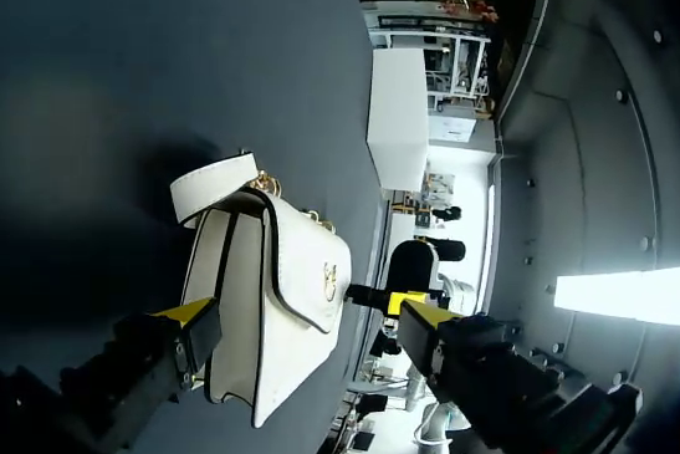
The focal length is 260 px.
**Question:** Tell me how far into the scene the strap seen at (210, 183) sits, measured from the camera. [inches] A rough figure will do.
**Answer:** Approx. 5 inches.

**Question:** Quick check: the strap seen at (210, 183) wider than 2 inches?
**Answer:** No.

